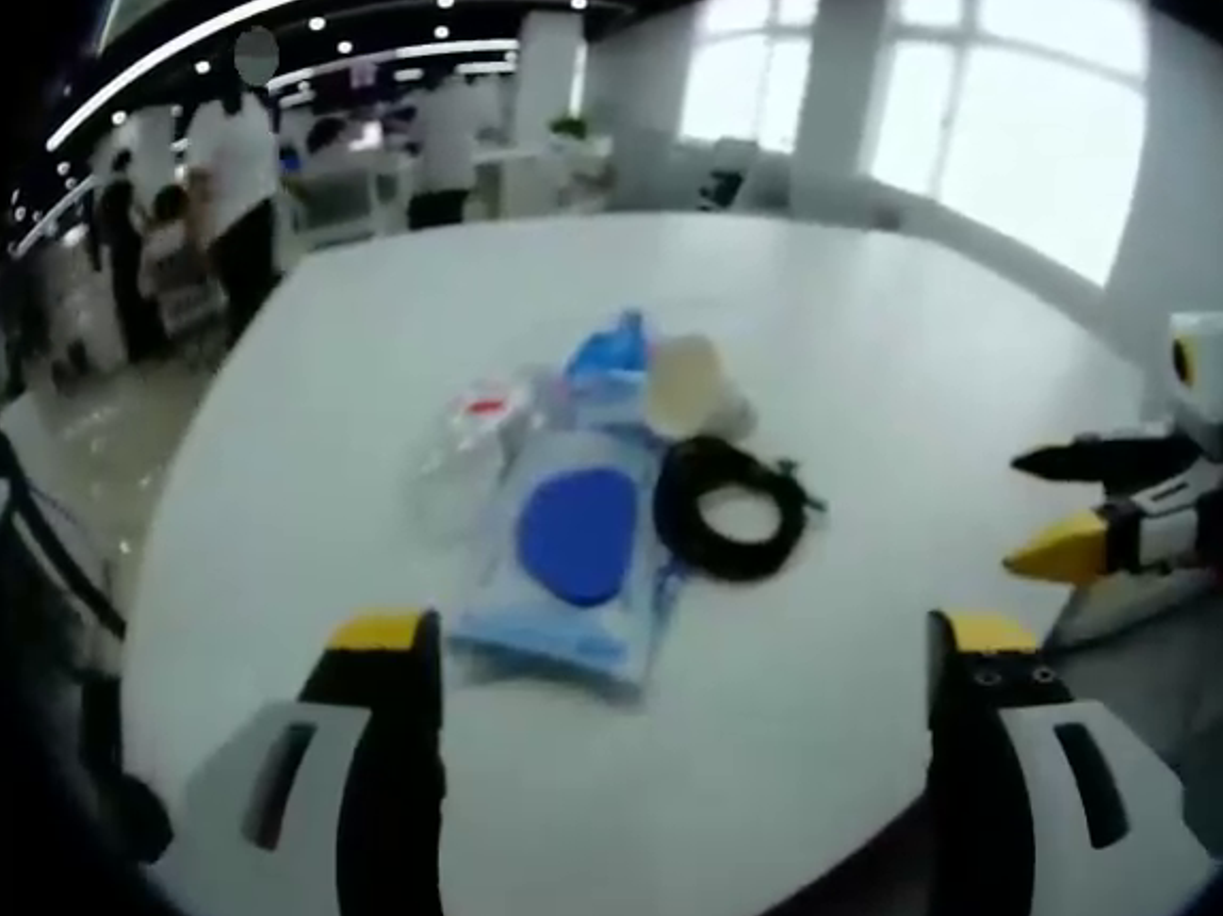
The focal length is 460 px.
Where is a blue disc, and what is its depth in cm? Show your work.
Pixel: (578, 533)
Edges: (518, 536), (633, 536)
Apparent size = 633 - 518 = 115 px
Actual size ≈ 7.1 cm
Depth = focal length * actual size / apparent size = 460 * 7.1 / 115 = 28.4 cm
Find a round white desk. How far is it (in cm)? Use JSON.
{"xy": [874, 378], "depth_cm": 51.1}
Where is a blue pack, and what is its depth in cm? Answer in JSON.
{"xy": [608, 356], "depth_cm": 41.8}
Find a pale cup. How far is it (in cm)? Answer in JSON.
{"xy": [685, 382], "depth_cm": 31.2}
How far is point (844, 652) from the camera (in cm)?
23.3
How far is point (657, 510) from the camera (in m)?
0.289
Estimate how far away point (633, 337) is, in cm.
43.5
